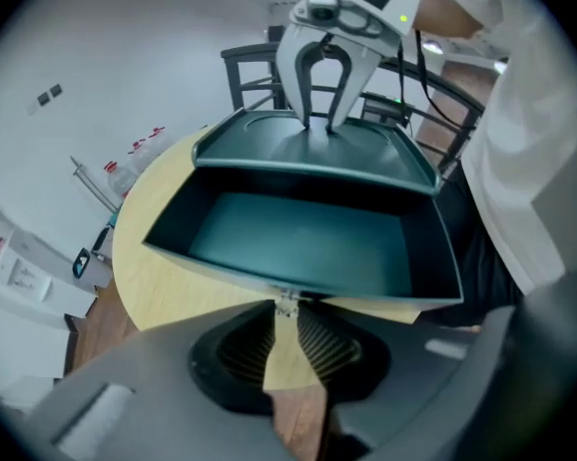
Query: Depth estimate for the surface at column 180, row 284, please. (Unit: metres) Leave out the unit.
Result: 0.154
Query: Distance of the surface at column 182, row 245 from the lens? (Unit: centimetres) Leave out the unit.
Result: 14.9
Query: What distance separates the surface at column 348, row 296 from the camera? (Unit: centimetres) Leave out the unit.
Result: 10.7
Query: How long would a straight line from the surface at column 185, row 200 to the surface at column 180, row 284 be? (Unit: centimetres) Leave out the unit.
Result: 10.4
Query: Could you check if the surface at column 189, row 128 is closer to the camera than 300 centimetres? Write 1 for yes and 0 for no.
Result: 1
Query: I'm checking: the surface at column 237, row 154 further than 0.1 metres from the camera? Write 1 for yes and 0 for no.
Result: 1
